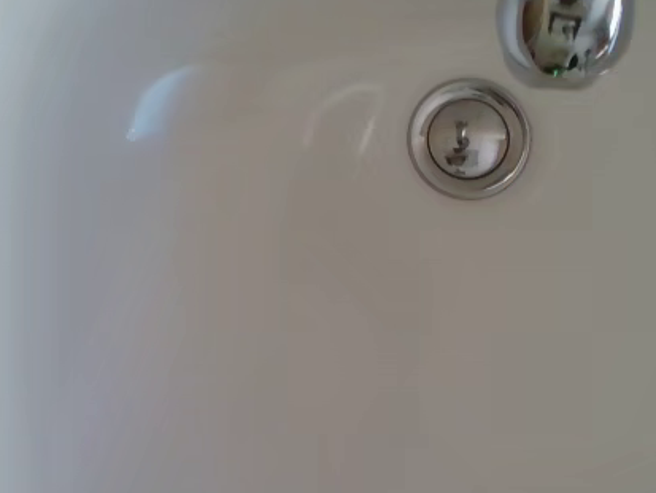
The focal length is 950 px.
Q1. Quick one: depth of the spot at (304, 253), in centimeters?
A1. It's 42.5cm away.

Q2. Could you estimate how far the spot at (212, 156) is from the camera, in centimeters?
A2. Close to 42.3cm.

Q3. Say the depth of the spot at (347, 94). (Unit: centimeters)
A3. The spot at (347, 94) sits about 42.6cm away.

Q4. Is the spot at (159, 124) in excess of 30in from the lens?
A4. No.

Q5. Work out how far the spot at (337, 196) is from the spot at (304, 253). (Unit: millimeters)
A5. It's about 30mm.

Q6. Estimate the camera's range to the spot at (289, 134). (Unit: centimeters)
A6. Roughly 42.5cm from the viewpoint.

